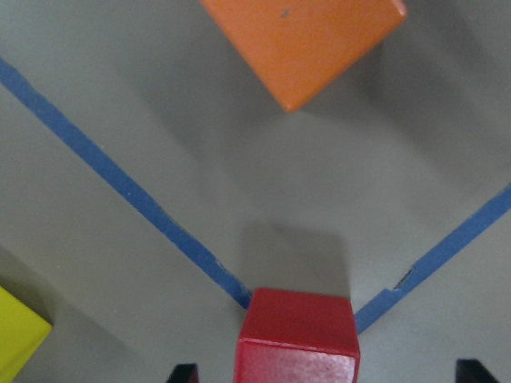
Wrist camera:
To carry the yellow block at (25, 331) over to the red block at (297, 349), should the arm head toward the left side of the frame? no
Asked which side of the yellow block at (25, 331) the red block at (297, 349) is on, which answer would be a lie, right or left? left
